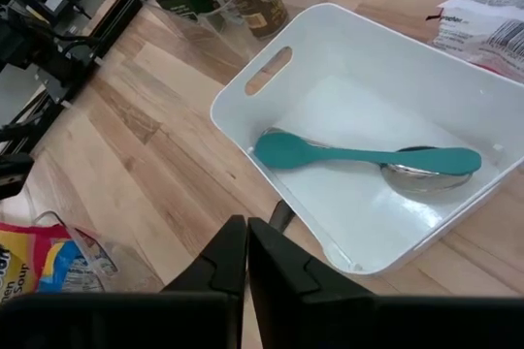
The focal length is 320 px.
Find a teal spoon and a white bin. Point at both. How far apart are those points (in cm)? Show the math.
Teal spoon: pixel (282, 150), depth ≈ 30.6 cm
White bin: pixel (371, 92), depth ≈ 29.5 cm
Offset across the image ≈ 9.7 cm
Depth offset = 30.6 - 29.5 = 1.1 cm
Total distance = sqrt(offset across the image^2 + depth offset^2) = sqrt(9.7^2 + 1.1^2) = 9.8 cm
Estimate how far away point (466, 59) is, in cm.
22.8
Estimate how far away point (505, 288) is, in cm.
19.9
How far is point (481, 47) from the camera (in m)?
0.219
